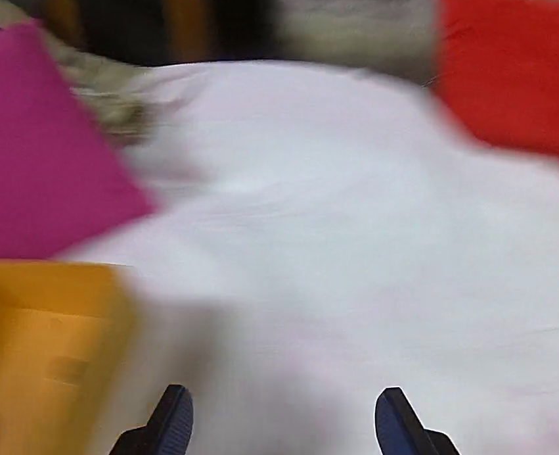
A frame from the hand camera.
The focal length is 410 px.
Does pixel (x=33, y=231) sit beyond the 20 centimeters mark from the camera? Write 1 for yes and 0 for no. 1
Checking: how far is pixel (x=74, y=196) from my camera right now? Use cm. 39.6
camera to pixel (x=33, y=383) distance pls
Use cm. 25.0
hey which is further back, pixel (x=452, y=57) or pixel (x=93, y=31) pixel (x=93, y=31)
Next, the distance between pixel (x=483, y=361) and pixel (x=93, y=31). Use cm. 98.7
